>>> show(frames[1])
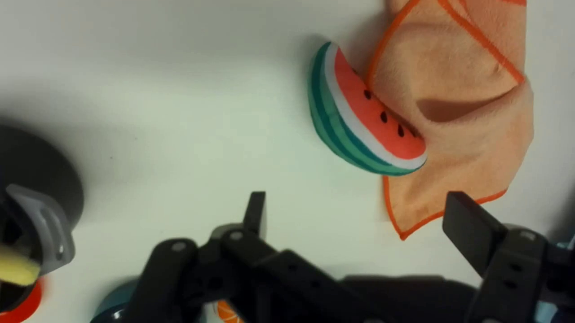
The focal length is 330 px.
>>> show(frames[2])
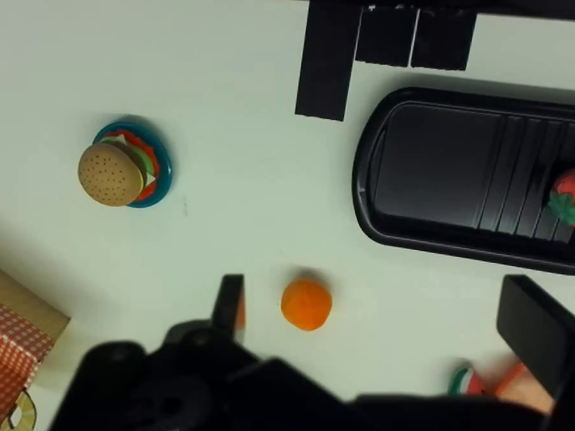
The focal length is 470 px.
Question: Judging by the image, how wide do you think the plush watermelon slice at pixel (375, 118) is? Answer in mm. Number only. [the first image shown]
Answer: 52

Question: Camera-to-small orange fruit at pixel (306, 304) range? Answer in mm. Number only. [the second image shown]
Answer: 506

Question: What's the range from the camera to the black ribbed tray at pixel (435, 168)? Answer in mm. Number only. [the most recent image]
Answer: 468

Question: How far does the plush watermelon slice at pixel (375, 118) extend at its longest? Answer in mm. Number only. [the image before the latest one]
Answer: 106

